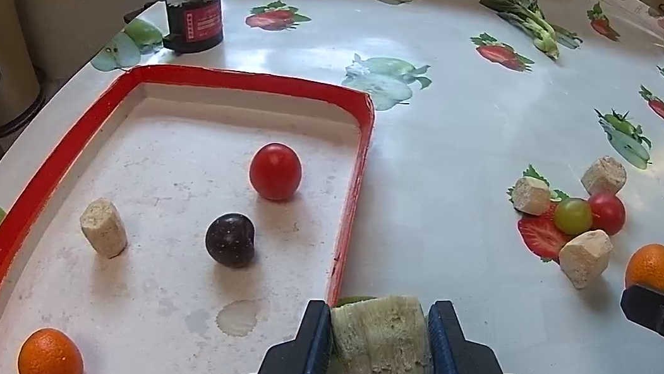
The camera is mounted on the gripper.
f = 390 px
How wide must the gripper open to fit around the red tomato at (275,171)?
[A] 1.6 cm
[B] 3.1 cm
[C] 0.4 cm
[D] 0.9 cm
B
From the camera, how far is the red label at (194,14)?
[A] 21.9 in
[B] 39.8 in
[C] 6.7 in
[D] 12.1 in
D
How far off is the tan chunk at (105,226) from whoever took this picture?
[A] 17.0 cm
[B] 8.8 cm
A
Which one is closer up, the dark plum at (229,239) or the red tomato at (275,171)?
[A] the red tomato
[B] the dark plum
B
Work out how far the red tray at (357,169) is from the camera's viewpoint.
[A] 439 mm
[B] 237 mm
B
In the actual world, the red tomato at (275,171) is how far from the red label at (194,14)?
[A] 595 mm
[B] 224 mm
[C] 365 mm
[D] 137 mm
B
